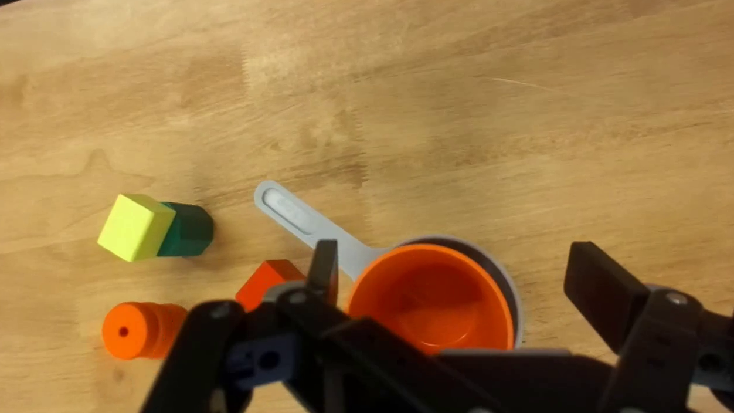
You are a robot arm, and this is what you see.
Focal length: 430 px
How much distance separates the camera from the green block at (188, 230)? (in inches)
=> 11.6in.
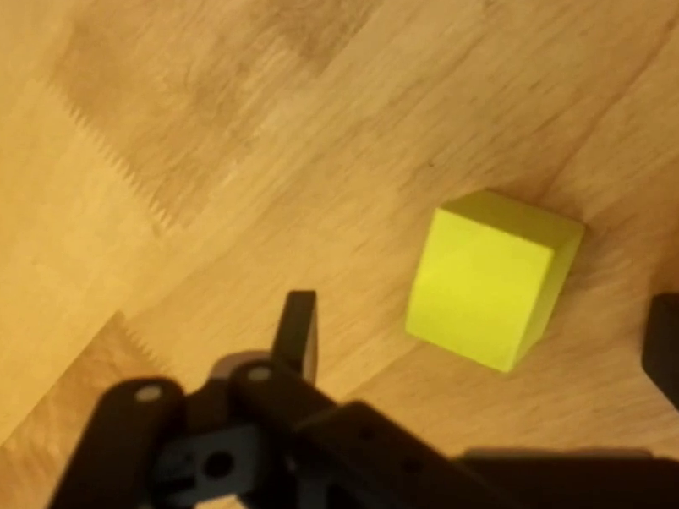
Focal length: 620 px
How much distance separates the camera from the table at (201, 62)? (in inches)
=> 7.4in.
